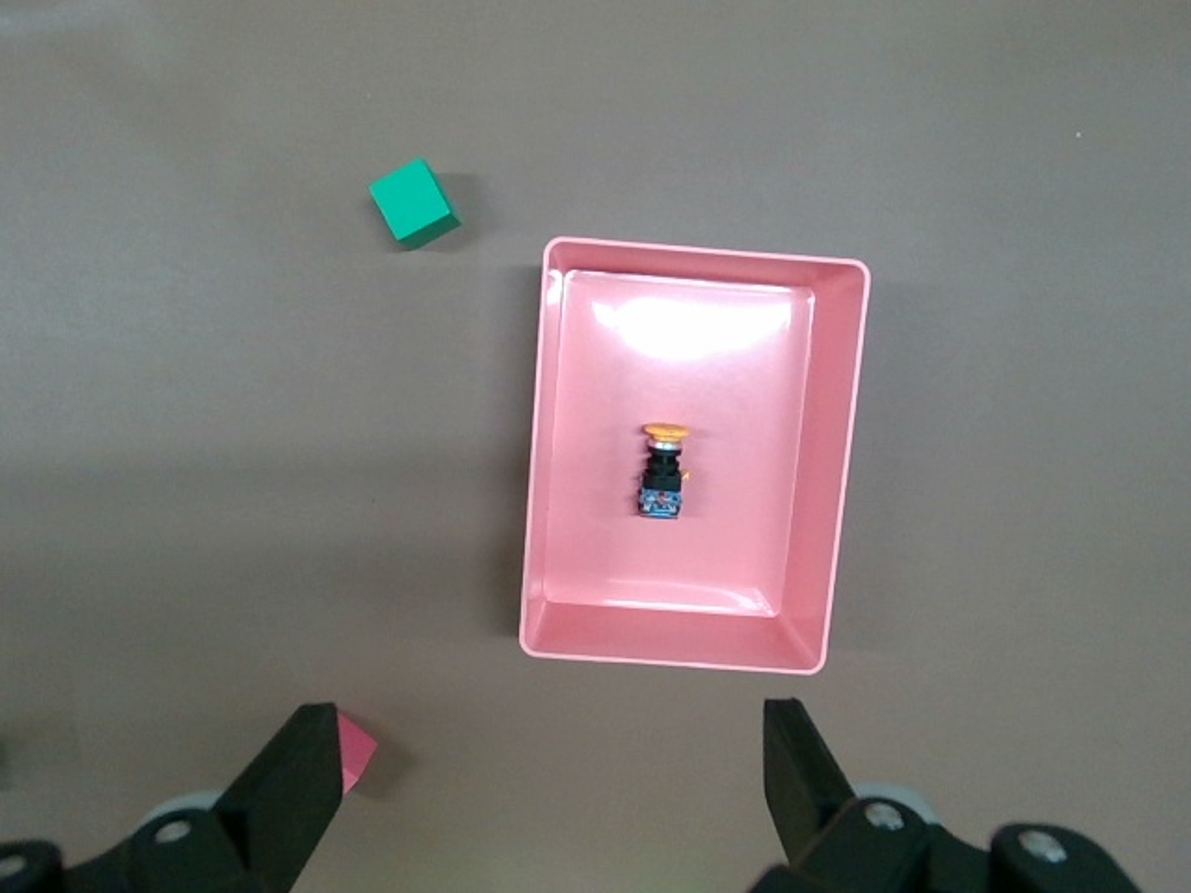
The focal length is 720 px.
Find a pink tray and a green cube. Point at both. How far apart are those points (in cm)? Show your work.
Pink tray: at (734, 345), depth ≈ 63.1 cm
Green cube: at (412, 199), depth ≈ 57.1 cm
Gap across the image ≈ 28.8 cm
Depth gap = 63.1 − 57.1 = 6.0 cm
Distance = √(gap across the image² + depth gap²) = √(28.8² + 6.0²) = 29.4 cm
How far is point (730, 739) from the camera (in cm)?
68.0
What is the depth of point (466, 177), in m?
0.615
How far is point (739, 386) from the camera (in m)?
0.636
